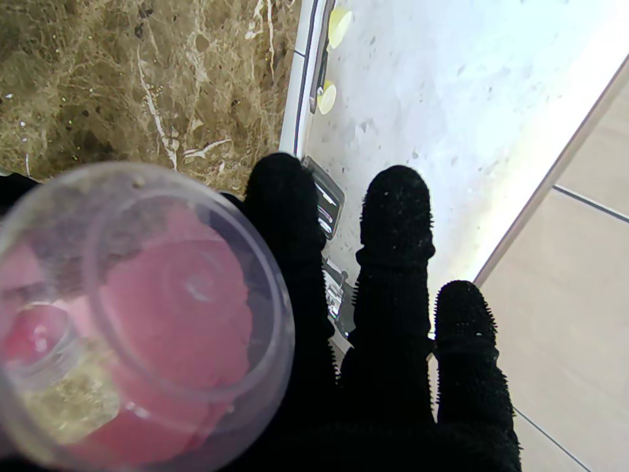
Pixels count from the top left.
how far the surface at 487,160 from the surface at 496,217 0.059m.
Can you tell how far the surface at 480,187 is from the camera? 0.379m.
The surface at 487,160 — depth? 0.366m.
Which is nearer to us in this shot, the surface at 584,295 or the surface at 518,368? The surface at 584,295.
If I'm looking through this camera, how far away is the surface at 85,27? 0.289m.
